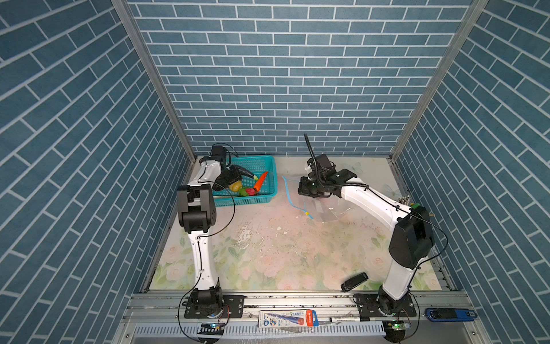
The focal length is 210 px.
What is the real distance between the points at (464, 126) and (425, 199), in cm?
37.1
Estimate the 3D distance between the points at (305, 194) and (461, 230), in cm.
61.3
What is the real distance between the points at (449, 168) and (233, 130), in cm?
100.3
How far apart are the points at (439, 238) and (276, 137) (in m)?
0.901
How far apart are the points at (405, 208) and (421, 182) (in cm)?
64.8
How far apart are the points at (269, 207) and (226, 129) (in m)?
0.474
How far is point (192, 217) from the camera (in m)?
0.605
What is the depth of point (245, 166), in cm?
111.4
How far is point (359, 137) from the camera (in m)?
1.174
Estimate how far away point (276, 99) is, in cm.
99.1
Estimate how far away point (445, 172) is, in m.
0.878
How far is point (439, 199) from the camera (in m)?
0.910
